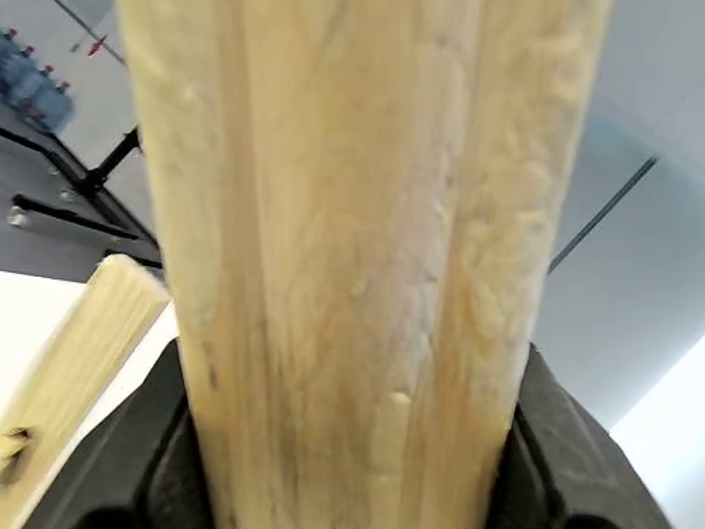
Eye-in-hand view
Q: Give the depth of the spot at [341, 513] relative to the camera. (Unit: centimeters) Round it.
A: 6 centimeters
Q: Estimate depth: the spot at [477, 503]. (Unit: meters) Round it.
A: 0.06 meters
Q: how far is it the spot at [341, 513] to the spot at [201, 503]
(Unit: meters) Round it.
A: 0.02 meters
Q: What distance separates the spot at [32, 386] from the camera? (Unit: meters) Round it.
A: 0.21 meters
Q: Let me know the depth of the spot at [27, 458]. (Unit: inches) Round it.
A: 8 inches
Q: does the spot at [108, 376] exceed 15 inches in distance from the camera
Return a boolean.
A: false
